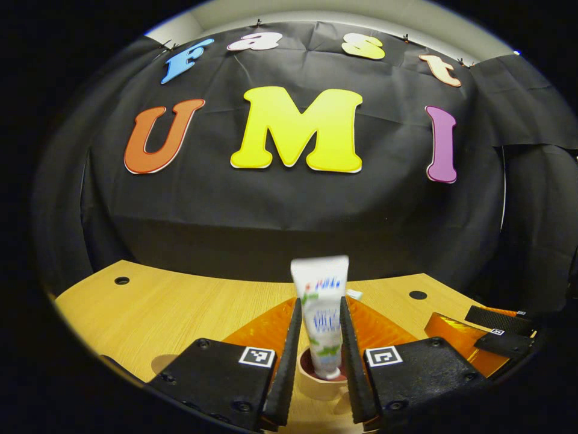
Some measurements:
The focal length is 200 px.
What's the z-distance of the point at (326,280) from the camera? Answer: 12.5 cm, roughly.
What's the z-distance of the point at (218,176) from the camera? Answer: 46.7 cm, roughly.
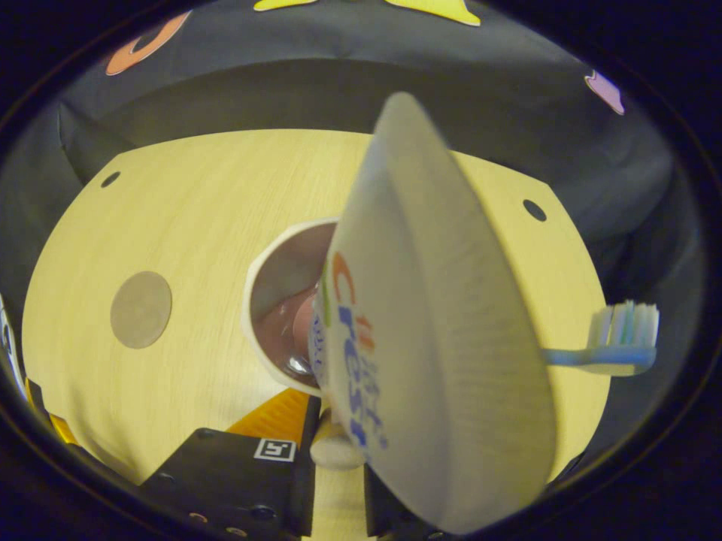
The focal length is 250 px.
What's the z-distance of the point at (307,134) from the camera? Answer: 34.0 cm, roughly.
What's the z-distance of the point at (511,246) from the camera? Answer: 26.8 cm, roughly.
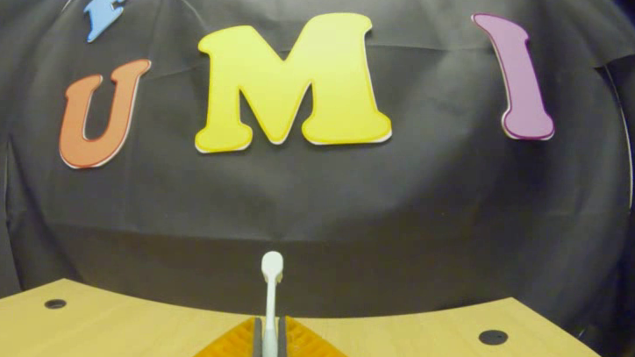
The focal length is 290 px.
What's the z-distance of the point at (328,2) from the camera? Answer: 50.3 cm, roughly.
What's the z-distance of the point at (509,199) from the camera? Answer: 42.9 cm, roughly.
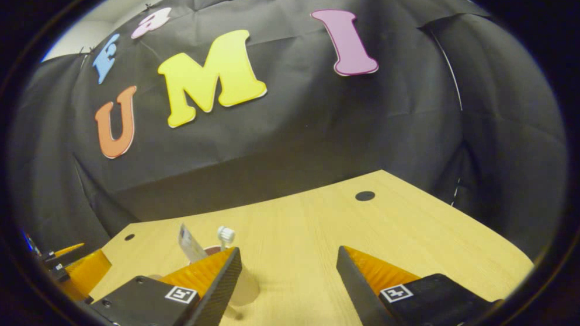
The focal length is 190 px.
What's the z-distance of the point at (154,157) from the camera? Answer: 54.1 cm, roughly.
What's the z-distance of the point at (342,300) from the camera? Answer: 18.5 cm, roughly.
